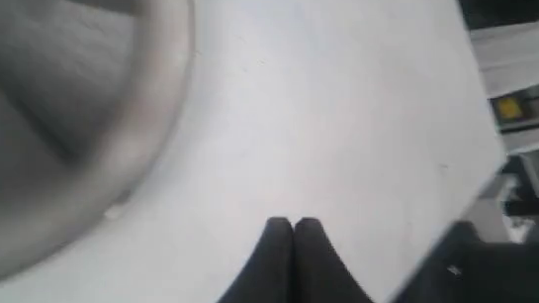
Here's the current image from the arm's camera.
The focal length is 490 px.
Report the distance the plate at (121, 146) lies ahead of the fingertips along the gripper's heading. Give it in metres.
~0.11 meters
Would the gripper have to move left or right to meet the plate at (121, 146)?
left
